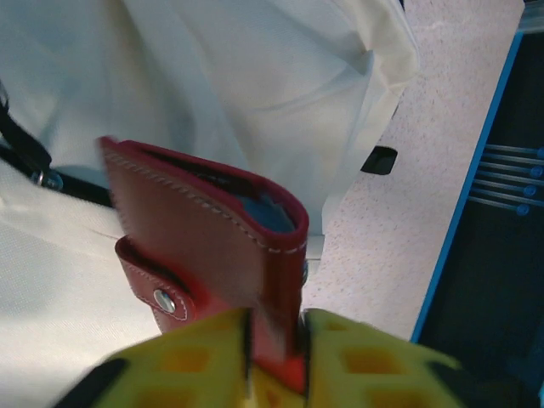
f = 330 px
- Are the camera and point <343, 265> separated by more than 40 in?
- no
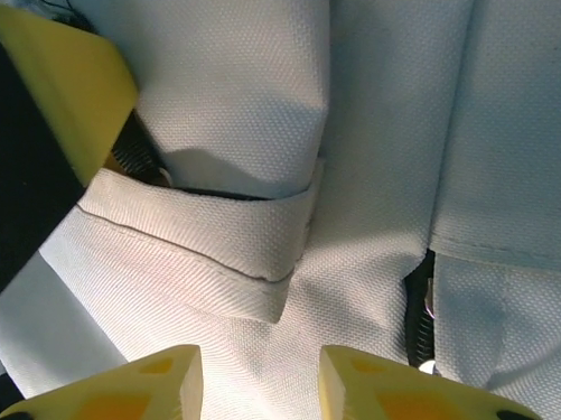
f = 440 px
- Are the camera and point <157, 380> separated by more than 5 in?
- no
